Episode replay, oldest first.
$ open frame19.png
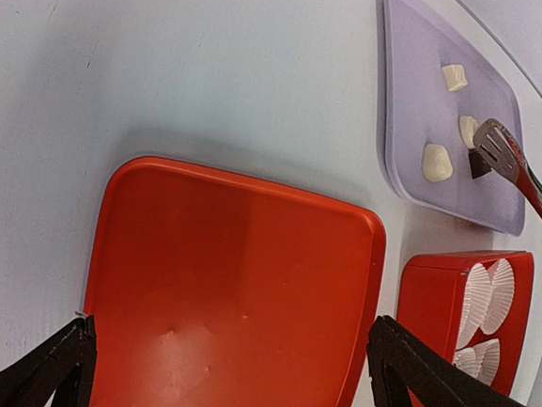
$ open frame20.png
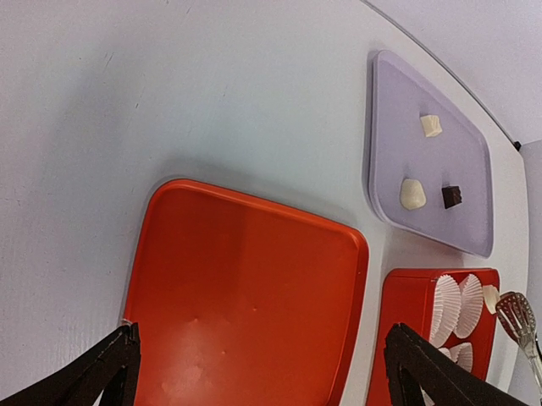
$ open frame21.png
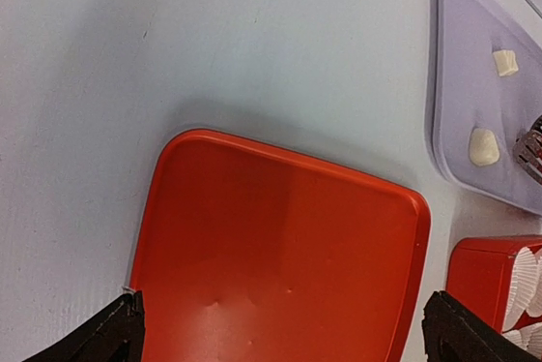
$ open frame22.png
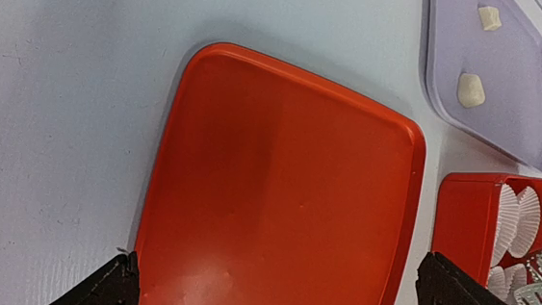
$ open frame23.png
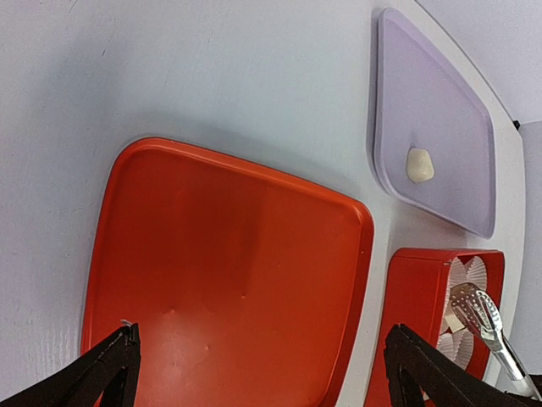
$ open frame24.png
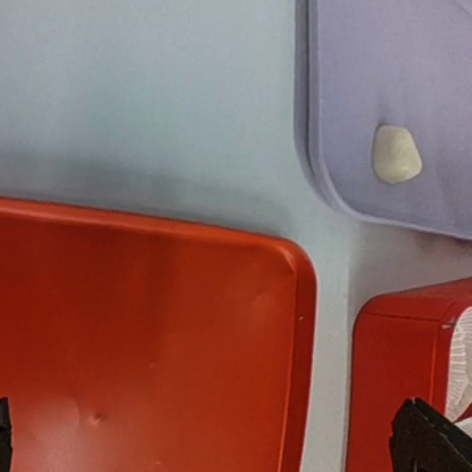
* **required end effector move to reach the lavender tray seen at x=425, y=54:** Right 6.3 inches, then up 2.5 inches, then forward 9.3 inches.
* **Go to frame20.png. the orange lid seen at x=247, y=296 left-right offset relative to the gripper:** Left 0.5 inches.
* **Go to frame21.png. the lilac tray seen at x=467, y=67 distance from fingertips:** 10.9 inches.
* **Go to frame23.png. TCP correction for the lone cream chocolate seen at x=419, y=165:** Right 5.8 inches, then up 0.5 inches.
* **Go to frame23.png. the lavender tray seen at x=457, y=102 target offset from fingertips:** Right 10.8 inches, then up 2.8 inches, then forward 11.5 inches.
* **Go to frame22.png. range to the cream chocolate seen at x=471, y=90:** 10.6 inches.
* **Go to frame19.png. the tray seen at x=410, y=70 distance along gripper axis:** 8.2 inches.
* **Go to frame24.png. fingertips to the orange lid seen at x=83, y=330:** 3.0 inches.
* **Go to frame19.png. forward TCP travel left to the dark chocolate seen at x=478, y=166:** 7.1 inches.
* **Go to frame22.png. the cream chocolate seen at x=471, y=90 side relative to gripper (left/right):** Right.
